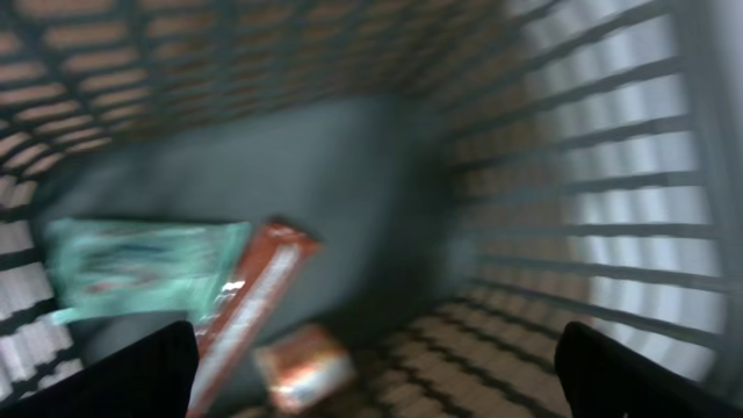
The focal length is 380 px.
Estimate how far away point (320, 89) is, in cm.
31.7
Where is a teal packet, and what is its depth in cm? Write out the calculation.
Position in the image: (130, 267)
Edges: (146, 312), (147, 223)
Size in pixels = √((147 - 146)² + (312 - 223)²) = 89 px
Actual size ≈ 7.1 cm
Distance = focal length × actual size / size in pixels = 380 × 7.1 / 89 = 30.3 cm
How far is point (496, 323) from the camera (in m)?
0.331
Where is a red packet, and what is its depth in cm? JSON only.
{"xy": [280, 249], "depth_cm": 35.3}
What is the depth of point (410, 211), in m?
0.424
